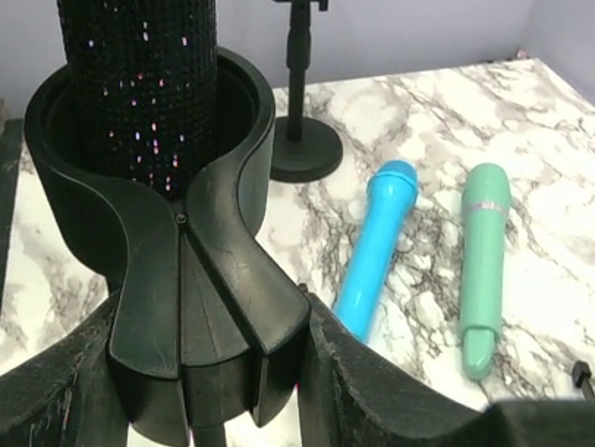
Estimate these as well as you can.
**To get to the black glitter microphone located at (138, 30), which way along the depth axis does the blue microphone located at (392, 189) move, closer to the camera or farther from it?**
closer

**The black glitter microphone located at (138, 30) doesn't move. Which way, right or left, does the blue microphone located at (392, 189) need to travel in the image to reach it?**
left

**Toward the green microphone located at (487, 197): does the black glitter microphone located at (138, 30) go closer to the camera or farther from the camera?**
farther

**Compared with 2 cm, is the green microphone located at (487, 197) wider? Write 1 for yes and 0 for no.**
1

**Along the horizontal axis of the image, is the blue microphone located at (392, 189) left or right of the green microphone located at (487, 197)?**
left

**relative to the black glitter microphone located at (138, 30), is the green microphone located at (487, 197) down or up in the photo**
down

